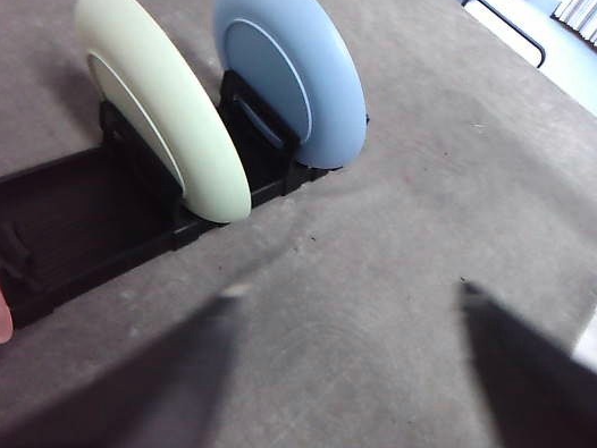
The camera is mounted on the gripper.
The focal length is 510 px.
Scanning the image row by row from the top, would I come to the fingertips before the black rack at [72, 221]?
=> no
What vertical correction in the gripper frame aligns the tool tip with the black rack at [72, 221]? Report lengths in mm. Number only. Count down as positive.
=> 108
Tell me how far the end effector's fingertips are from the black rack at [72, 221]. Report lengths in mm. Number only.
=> 368
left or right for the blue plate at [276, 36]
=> left
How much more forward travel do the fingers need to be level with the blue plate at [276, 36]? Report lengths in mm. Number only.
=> 305
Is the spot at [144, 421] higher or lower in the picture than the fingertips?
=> lower
